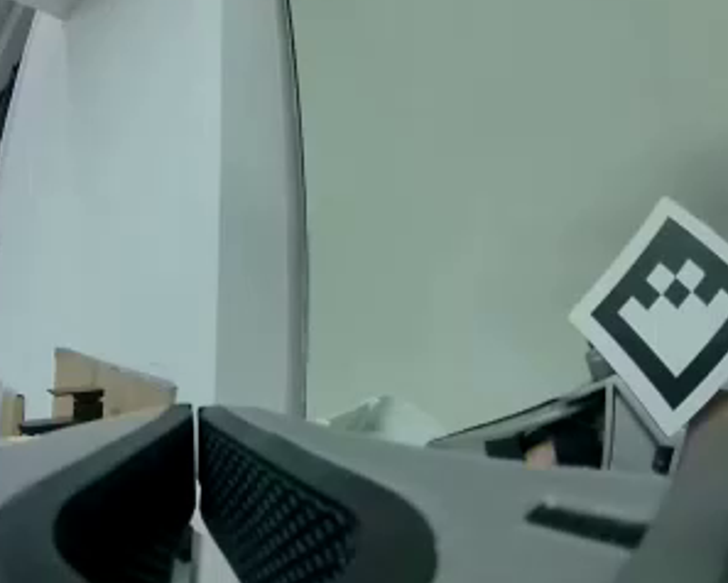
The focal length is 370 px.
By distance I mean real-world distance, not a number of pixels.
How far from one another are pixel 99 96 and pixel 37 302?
78.3cm

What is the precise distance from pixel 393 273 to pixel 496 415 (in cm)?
26.9

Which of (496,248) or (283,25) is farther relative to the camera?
(283,25)

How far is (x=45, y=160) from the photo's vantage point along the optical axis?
1.067 metres

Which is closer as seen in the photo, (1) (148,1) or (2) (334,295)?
(2) (334,295)

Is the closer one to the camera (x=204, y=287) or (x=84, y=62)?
(x=204, y=287)

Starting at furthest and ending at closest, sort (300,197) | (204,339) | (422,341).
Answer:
(300,197) → (422,341) → (204,339)

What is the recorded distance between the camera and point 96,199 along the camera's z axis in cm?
79.2

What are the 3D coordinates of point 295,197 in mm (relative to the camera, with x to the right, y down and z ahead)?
(-131, -191, 735)

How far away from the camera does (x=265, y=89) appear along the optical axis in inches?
27.55

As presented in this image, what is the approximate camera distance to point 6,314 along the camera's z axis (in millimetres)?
1142

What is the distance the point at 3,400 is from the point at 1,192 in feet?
4.713

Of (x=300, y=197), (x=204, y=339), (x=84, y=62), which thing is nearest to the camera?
(x=204, y=339)

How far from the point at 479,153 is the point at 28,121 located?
2.237 metres

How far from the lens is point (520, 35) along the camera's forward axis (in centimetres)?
57.9

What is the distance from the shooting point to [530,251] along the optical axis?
1.889 ft

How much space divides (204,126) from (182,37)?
1.104 ft

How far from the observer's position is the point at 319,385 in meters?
0.699

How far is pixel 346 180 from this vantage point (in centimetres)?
70.4

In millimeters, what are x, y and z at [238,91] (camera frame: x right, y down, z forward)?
(-214, -384, 617)

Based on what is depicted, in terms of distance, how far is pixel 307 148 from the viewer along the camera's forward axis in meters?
0.743

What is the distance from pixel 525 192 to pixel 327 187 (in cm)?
35.0

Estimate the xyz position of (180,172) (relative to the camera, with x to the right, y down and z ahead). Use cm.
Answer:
(-33.8, -22.8, 61.9)
